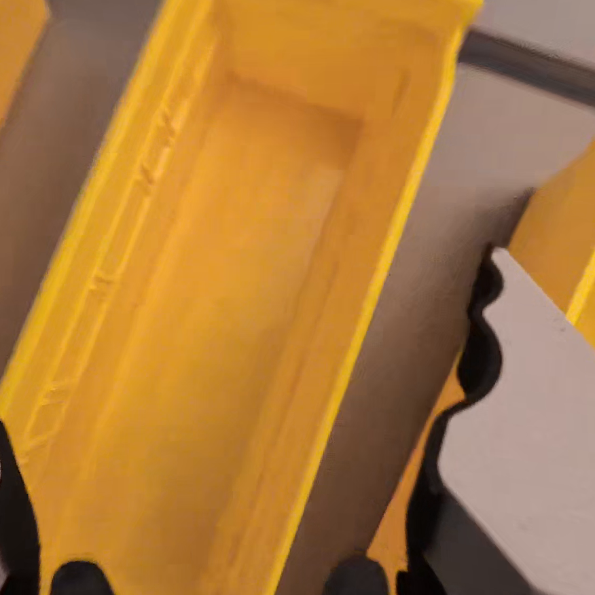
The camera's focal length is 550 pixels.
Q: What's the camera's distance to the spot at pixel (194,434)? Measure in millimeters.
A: 273
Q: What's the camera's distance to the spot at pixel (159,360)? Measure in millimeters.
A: 273
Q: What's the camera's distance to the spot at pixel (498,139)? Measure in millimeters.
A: 308
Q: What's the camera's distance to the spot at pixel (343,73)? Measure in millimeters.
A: 258
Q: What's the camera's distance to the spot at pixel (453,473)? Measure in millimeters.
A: 76
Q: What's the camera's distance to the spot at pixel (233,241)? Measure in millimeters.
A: 283
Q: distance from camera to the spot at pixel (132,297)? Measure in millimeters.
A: 258
